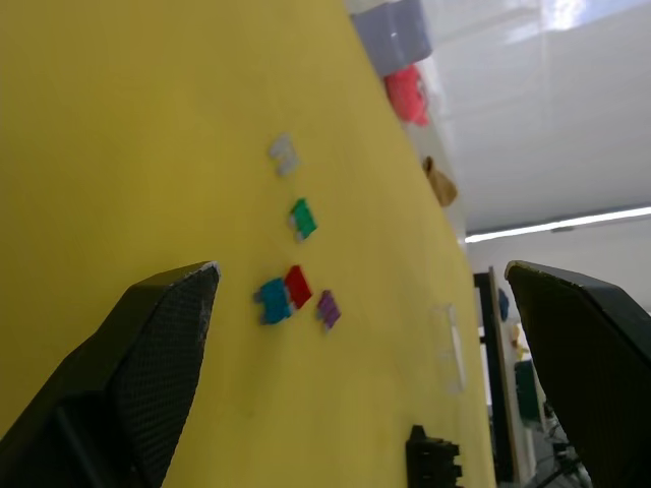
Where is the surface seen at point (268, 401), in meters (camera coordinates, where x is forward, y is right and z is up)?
(0.163, -0.022, -0.065)

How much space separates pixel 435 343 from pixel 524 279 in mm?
351

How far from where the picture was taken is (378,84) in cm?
42.6

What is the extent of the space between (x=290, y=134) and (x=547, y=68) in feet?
3.201

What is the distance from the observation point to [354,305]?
259 mm

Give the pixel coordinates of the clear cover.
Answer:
(449,349)

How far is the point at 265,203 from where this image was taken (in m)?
0.191

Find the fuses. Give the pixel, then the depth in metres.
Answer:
[296,290], 0.193 metres

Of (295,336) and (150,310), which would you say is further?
(295,336)

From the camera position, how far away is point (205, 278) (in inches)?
3.48

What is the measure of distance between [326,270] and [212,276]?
0.467ft

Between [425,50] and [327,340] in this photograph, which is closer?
[327,340]

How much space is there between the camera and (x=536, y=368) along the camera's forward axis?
3.34 inches

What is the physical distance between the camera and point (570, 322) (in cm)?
7.4

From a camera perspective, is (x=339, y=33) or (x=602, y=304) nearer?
(x=602, y=304)

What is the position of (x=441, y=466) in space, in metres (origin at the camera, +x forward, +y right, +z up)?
(0.280, 0.084, -0.158)

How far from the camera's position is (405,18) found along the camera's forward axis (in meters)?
0.411

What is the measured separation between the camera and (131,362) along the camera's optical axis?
0.190 feet

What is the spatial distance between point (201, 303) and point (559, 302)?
0.237 feet
